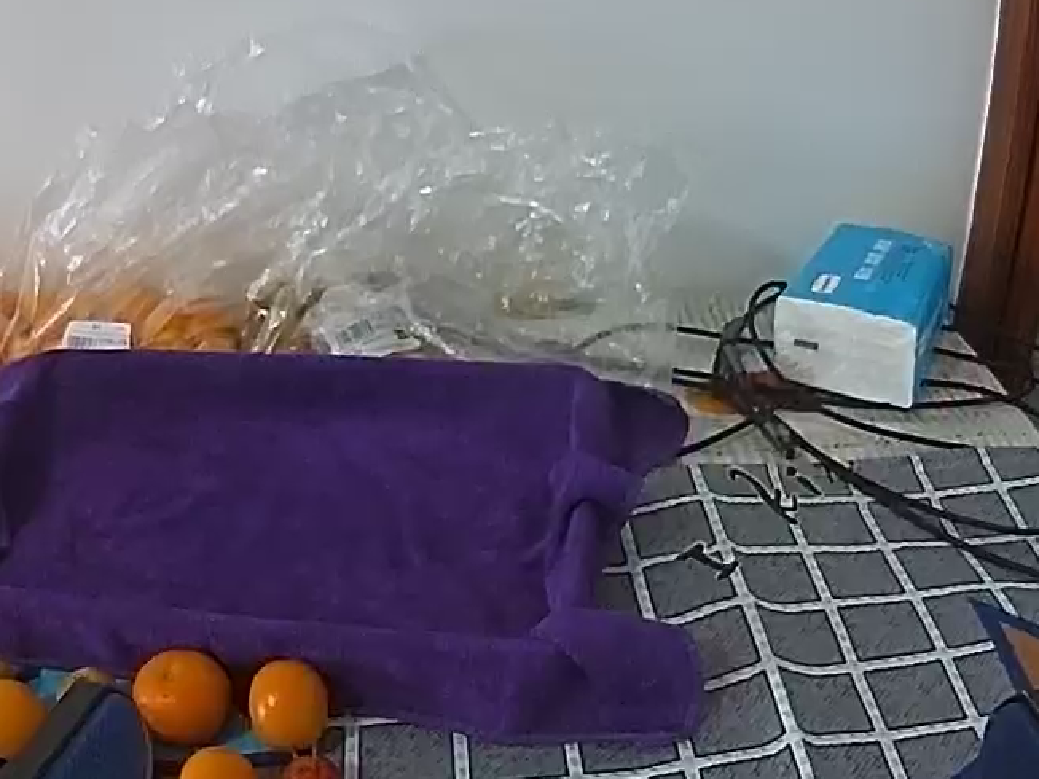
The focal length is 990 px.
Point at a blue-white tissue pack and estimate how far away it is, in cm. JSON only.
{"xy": [859, 322], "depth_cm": 54.8}
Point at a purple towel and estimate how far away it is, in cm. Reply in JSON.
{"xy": [407, 531], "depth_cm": 46.2}
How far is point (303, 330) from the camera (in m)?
0.56
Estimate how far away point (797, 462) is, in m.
0.52
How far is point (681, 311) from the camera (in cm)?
61.9
